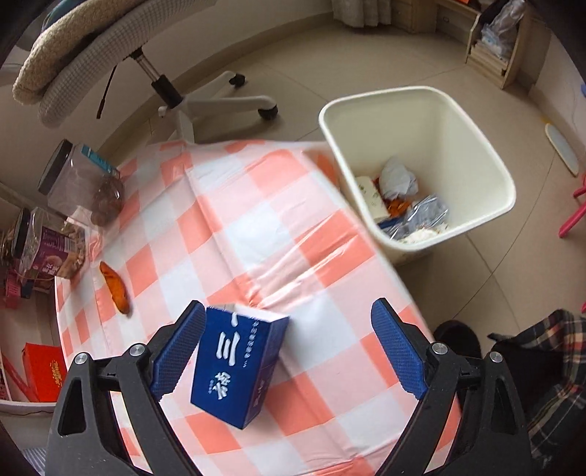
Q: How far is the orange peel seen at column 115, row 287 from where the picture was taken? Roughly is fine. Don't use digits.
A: nine inches
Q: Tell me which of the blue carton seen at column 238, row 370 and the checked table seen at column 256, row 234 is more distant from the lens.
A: the checked table
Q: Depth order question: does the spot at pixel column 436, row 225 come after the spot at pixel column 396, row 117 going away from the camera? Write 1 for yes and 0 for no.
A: 1
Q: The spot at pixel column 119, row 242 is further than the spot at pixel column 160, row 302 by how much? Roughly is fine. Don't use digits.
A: two inches
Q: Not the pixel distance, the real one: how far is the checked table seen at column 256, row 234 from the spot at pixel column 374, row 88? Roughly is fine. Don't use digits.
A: twenty-eight inches
